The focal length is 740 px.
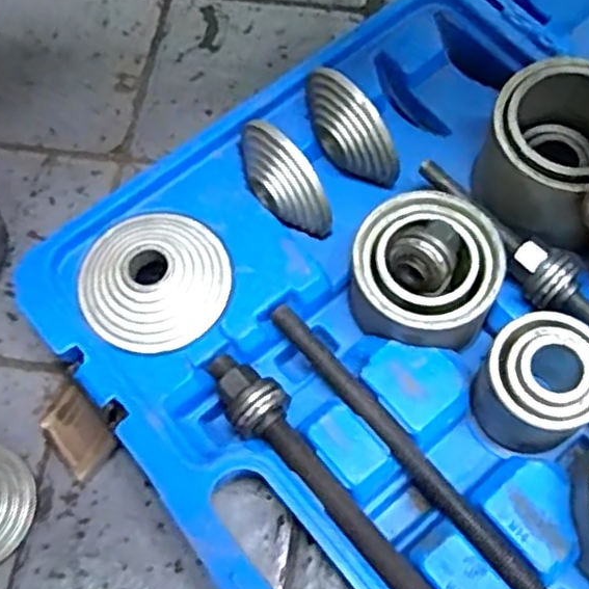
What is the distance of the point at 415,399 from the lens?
39.9 centimetres

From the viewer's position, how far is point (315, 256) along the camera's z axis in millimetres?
446

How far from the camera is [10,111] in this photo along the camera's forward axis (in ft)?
1.78

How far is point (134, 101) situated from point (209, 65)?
6.0 cm

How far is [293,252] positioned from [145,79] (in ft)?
0.67

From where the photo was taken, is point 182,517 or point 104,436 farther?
point 104,436

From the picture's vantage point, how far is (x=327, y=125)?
0.44m

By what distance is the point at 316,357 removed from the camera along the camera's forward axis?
41.4 centimetres

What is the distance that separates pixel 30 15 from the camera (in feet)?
1.88

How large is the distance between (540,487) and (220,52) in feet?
1.24

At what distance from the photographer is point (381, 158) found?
443mm

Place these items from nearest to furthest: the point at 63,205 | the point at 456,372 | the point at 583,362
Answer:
1. the point at 583,362
2. the point at 456,372
3. the point at 63,205

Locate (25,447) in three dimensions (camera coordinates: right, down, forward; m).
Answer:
(-0.160, 0.091, 0.442)

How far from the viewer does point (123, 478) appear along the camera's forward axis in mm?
434

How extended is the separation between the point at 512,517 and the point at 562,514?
0.086 ft

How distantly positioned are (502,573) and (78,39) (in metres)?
0.47

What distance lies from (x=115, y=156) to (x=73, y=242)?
0.11 metres

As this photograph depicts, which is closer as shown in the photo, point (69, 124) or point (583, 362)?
point (583, 362)

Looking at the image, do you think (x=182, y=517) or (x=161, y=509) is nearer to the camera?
(x=182, y=517)

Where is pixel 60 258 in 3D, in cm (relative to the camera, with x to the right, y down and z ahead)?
(-13.6, -2.1, 43.6)

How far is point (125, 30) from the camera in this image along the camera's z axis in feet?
1.86

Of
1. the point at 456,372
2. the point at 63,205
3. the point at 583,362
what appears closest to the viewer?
the point at 583,362

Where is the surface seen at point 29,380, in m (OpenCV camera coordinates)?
(-0.163, 0.053, 0.461)
